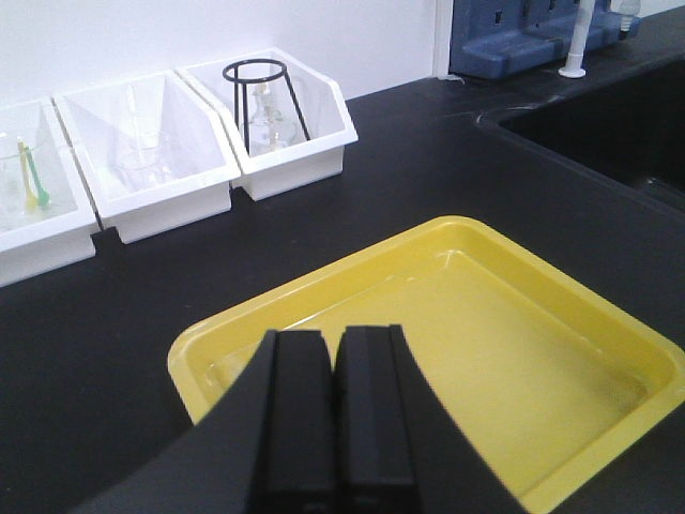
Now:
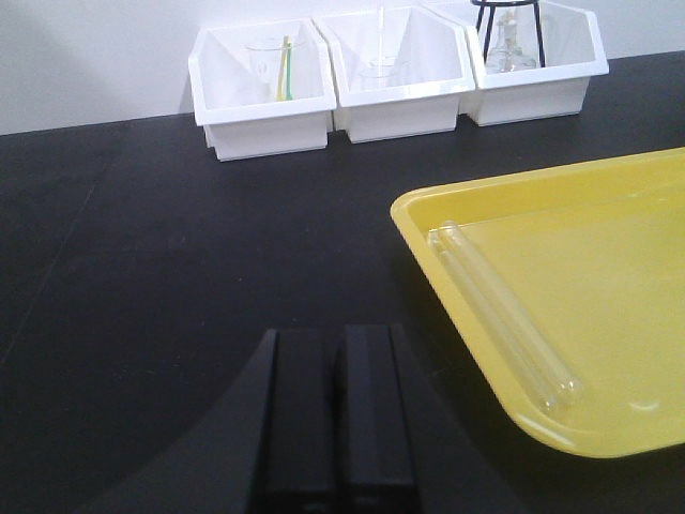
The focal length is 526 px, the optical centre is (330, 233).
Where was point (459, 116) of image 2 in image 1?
[234, 191]
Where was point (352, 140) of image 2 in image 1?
[124, 241]
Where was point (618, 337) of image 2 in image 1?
hidden
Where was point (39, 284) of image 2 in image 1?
out of view
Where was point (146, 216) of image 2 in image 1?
out of view
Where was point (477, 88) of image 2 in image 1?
[243, 174]
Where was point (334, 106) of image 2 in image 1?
[92, 219]
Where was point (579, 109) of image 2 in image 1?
[341, 170]
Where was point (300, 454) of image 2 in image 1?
on the gripper
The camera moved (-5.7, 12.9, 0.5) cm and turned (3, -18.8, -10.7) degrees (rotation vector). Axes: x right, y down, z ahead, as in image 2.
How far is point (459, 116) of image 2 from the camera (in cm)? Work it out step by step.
In image 1: (234, 191)
Lens distortion: small
With the camera's turn undone = (234, 191) rotated by (-3, 18.8, 10.7) degrees = (414, 218)
Shift in y = 218 − 116 = 102 px
Pixels from centre = 218 − 233 = -15 px
Depth = (focal length × move down − pixels from centre × move ahead) ÷ shift = (526 × 12.9 − (-15) × 0.5) ÷ 102 = (6785.4 − (-7.5)) ÷ 102 = 6792.9 ÷ 102 = 66.6 cm
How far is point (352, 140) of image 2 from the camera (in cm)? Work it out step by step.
In image 1: (124, 241)
Lens distortion: small
With the camera's turn undone = (124, 241) rotated by (-3, 18.8, 10.7) degrees = (305, 247)
Shift in y = 247 − 140 = 107 px
Pixels from centre = 247 − 233 = 14 px
Depth = (focal length × move down − pixels from centre × move ahead) ÷ shift = (526 × 12.9 − 14 × 0.5) ÷ 107 = (6785.4 − 7) ÷ 107 = 6778.4 ÷ 107 = 63.3 cm
